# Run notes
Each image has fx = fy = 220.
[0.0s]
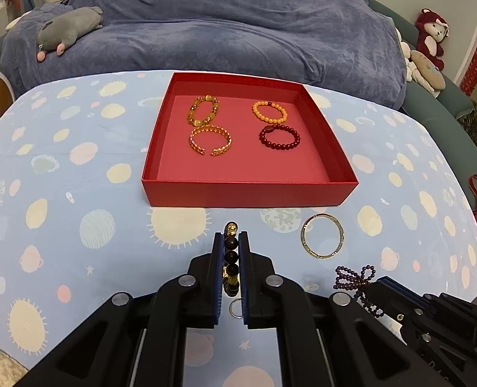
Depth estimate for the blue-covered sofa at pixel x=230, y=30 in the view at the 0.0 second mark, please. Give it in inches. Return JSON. {"result_in": 31.2}
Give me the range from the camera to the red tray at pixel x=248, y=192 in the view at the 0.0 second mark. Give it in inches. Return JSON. {"result_in": 8.8}
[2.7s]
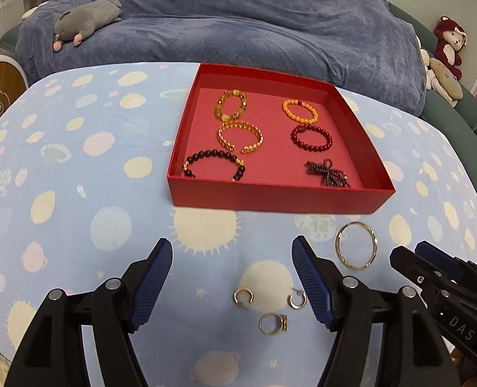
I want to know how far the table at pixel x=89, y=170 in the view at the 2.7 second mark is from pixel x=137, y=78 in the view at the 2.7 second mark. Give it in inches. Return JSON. {"result_in": 9.4}
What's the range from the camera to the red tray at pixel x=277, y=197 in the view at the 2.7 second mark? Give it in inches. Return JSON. {"result_in": 7.8}
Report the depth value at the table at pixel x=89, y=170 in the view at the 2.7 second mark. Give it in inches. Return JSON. {"result_in": 8.6}
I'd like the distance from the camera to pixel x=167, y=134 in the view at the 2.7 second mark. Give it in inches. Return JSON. {"result_in": 10.6}
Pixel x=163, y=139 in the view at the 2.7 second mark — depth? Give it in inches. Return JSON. {"result_in": 10.4}
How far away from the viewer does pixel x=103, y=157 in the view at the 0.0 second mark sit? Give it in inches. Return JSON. {"result_in": 10.2}
